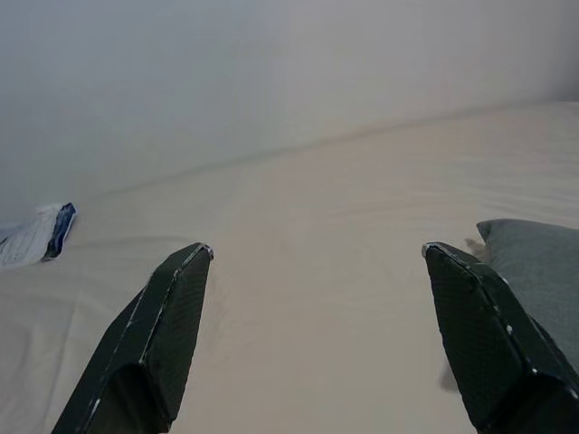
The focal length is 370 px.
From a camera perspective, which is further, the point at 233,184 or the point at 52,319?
the point at 233,184

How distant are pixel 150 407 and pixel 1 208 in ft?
3.223

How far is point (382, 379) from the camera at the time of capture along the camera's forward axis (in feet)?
1.344

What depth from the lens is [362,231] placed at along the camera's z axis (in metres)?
0.639

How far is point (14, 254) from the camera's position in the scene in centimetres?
74.8

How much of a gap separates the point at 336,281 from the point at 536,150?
603 mm

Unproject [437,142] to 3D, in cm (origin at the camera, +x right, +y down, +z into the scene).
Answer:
(34.9, -17.6, 87.3)

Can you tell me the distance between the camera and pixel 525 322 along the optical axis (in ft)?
0.238

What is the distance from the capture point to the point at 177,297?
0.268 feet

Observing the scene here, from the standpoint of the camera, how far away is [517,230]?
0.476 meters

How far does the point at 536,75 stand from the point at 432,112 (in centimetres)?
30.0

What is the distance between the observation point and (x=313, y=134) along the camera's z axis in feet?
2.981

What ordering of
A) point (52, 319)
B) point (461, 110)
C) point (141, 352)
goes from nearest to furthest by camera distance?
point (141, 352) → point (52, 319) → point (461, 110)

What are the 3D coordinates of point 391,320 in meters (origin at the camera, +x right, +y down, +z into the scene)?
(0.129, 0.136, 0.474)

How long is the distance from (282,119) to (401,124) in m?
0.317

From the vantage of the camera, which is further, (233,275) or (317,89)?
(317,89)

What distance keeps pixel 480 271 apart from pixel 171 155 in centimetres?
85.2

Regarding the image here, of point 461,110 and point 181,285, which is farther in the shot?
point 461,110

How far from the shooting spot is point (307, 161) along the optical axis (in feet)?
2.853

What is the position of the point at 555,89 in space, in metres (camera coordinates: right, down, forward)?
(0.731, -0.352, 1.006)

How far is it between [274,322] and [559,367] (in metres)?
0.458

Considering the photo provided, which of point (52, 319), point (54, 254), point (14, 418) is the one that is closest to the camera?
point (14, 418)

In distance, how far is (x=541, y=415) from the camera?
0.215ft
